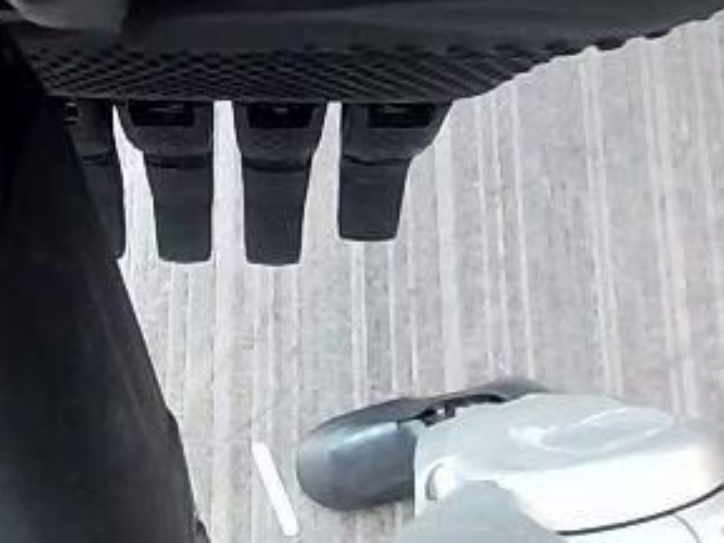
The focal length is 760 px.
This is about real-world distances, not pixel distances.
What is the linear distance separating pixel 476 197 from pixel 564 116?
94mm

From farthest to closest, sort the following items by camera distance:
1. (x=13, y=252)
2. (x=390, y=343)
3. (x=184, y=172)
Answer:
1. (x=390, y=343)
2. (x=184, y=172)
3. (x=13, y=252)

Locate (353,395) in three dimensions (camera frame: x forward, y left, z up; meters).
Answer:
(0.620, 0.009, -0.096)

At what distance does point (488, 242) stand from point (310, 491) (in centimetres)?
23.8

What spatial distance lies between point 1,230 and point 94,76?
2.9cm

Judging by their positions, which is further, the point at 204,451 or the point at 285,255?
the point at 204,451

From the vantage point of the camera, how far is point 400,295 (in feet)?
2.05

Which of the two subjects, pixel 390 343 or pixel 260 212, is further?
pixel 390 343

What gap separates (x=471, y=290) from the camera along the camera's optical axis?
62.2 centimetres

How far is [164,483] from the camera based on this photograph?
92mm

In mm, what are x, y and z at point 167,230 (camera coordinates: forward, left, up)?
(171, 45, 9)

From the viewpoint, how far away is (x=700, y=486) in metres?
0.30

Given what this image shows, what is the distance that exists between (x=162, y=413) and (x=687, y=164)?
600mm

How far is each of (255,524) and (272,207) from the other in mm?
508

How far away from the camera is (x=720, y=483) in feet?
1.01

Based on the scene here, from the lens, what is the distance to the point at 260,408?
2.041 feet

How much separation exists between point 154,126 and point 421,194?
1.674 feet

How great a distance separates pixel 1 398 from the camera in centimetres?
6.1

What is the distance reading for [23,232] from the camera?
6.2 cm

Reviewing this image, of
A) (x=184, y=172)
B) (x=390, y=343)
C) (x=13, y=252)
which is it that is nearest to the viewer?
(x=13, y=252)

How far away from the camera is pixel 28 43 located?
7.1 cm

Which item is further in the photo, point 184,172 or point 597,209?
point 597,209

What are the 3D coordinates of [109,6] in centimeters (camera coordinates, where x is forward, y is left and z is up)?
(5.6, 2.0, 2.1)
